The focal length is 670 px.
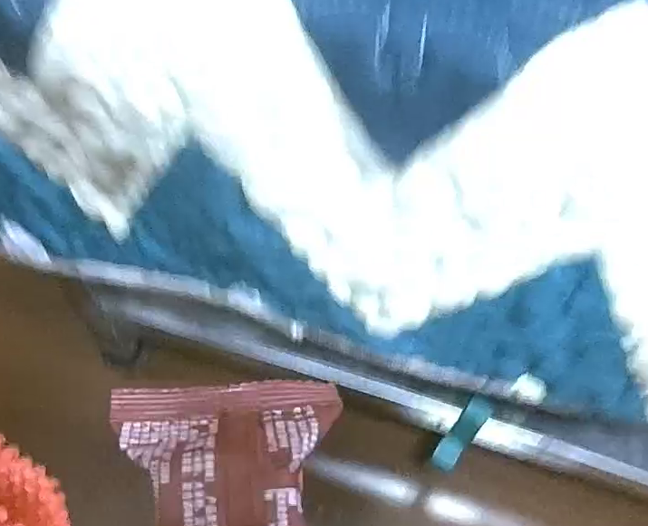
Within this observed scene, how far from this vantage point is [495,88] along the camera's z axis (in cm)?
20.9

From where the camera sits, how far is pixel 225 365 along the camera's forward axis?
569 mm

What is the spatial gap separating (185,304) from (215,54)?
0.286 metres

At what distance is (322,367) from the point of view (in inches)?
19.01

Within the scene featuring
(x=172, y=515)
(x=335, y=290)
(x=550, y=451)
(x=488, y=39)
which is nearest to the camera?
(x=172, y=515)

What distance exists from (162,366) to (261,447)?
464 mm

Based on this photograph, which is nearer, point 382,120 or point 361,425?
point 382,120

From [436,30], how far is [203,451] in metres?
0.154

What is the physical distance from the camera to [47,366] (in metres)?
0.562

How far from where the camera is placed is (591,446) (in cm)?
43.6

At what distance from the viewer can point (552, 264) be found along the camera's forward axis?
25.6cm

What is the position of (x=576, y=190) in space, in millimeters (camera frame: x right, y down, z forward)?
(87, -28, 224)

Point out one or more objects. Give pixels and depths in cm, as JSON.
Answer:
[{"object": "brown snack wrapper", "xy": [227, 483], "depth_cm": 11.8}]

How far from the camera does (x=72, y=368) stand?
56.0cm

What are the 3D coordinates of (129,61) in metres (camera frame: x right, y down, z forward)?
(-0.069, -0.078, 0.239)

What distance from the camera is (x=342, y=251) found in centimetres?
28.9

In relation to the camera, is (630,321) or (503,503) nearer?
(630,321)

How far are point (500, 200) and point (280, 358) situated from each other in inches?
11.12
